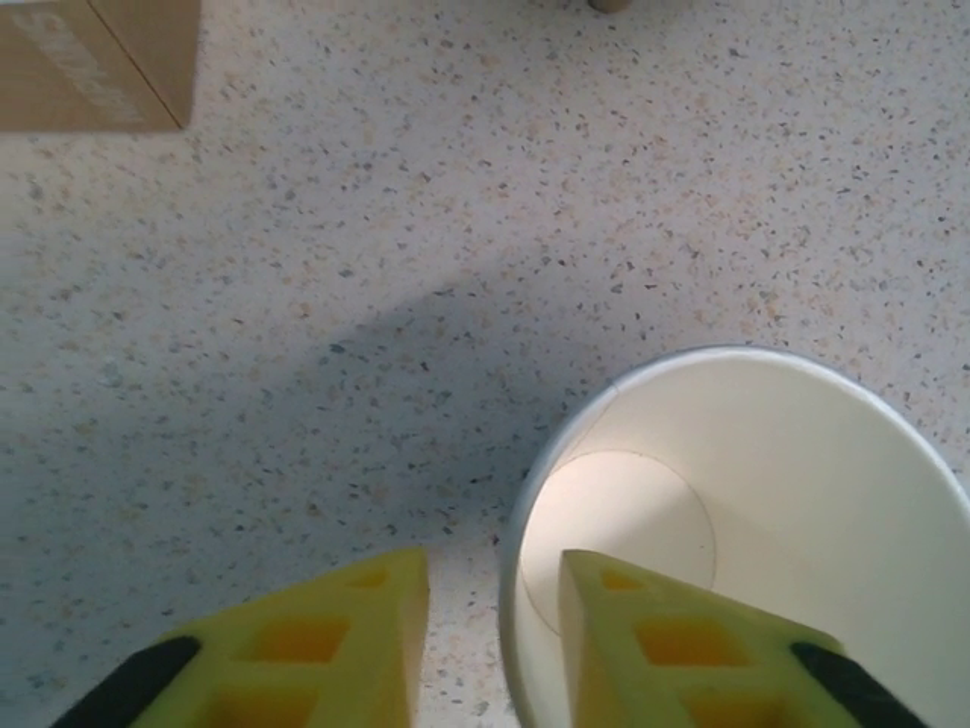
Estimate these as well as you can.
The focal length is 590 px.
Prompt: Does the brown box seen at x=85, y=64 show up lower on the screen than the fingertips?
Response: No.

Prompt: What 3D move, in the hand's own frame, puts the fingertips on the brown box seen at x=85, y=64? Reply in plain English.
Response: Reaching the brown box means the fingers travel 4.8 inches left, 2.9 inches up and 4.9 inches forward.

